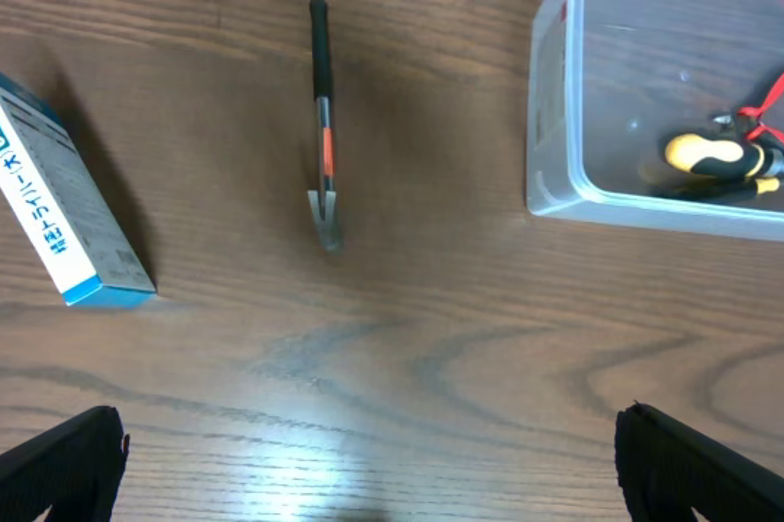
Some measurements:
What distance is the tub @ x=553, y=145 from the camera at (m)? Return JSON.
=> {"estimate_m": 0.280}
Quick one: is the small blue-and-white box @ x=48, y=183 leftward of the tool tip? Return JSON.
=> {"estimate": true}
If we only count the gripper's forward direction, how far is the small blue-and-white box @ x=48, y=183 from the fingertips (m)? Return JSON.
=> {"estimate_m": 0.173}
